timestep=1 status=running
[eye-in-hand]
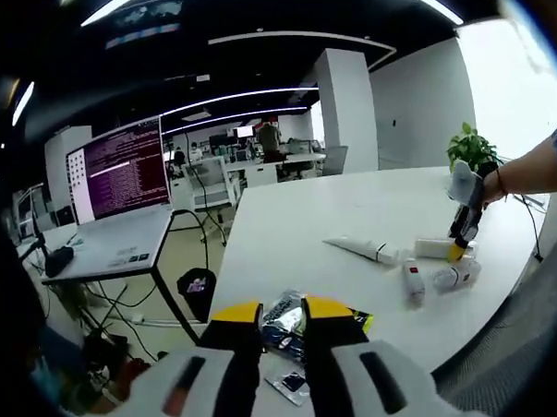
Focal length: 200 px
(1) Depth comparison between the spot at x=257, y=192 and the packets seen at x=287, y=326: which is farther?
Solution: spot at x=257, y=192
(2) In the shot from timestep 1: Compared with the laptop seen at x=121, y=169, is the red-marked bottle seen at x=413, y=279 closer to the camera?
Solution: yes
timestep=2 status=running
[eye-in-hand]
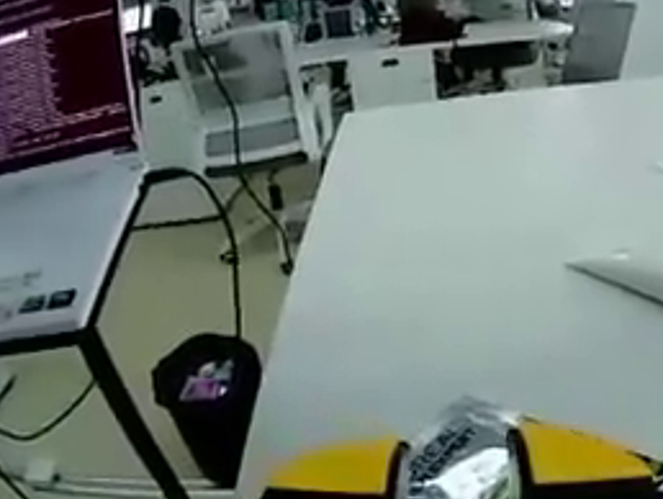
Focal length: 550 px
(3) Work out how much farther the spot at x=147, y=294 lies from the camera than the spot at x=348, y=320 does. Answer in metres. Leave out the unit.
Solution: 1.841
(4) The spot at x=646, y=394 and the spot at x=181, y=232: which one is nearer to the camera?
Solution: spot at x=646, y=394
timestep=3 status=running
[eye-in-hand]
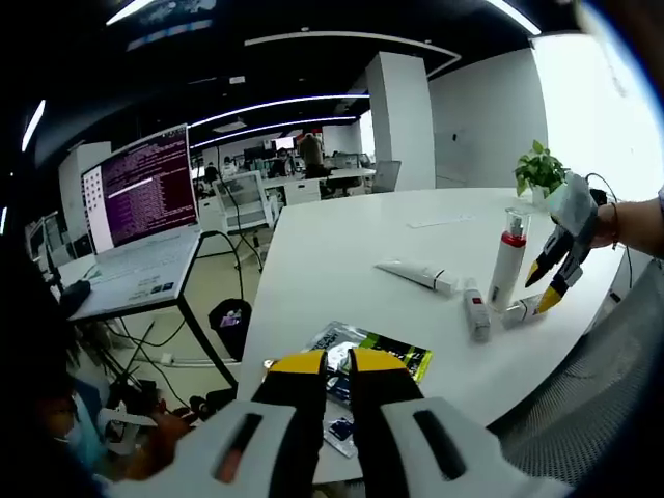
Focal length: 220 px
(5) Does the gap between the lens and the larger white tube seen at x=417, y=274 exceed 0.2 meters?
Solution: yes
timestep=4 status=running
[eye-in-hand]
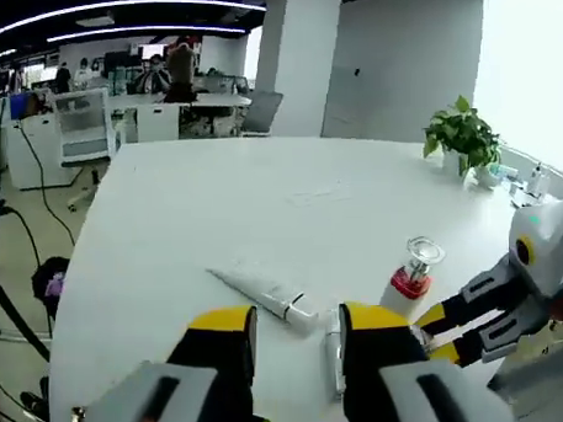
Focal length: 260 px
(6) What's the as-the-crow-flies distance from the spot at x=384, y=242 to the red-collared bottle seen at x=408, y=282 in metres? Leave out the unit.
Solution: 0.301
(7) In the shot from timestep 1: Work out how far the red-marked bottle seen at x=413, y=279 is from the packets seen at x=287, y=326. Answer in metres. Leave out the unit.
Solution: 0.215
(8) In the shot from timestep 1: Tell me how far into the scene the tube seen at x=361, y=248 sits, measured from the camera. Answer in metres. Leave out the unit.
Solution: 0.384
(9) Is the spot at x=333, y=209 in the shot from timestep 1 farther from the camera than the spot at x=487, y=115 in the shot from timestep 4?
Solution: no
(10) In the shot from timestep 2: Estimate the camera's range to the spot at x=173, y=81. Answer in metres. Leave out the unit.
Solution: 2.612
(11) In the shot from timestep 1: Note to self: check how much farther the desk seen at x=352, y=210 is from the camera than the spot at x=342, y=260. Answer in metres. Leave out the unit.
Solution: 0.248
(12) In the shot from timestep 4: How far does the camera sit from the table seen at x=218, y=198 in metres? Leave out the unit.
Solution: 0.610
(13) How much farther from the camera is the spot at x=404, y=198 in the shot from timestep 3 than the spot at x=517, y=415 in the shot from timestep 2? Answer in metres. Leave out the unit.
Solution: 0.747
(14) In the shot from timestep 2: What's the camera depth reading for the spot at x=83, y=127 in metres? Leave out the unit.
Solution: 0.456
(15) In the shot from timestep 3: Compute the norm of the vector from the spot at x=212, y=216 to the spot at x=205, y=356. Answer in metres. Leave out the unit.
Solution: 1.663
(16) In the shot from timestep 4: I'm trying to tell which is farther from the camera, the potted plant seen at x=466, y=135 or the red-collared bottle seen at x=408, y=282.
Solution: potted plant
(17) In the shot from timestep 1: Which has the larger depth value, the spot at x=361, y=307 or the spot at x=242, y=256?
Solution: spot at x=242, y=256
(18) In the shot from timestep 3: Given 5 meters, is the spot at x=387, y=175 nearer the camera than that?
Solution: yes
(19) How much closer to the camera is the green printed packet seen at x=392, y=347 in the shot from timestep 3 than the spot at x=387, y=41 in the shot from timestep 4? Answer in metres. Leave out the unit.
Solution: 2.497
